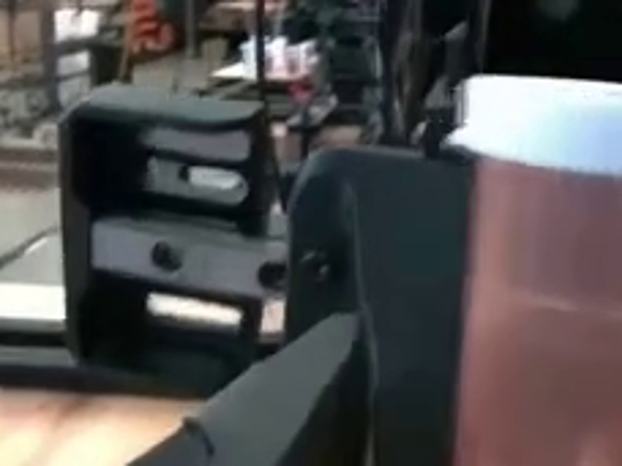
Which one is more distant from the lens: the point at (225, 173) or the point at (301, 385)?
point at (225, 173)
Camera distance of the point at (574, 123)? (in centimetres)
7.5
Estimate the true distance between the point at (356, 162) and the point at (225, 173). (in centimetres)
5.8
Would you say the point at (25, 1) or the point at (356, 162) is farther from the camera?
point at (25, 1)
The point at (34, 366) vs the point at (151, 238): is the first one nearer the camera? True or false?
false
need distance the point at (34, 366) to the point at (301, 385)
(in centimetres)
55.4
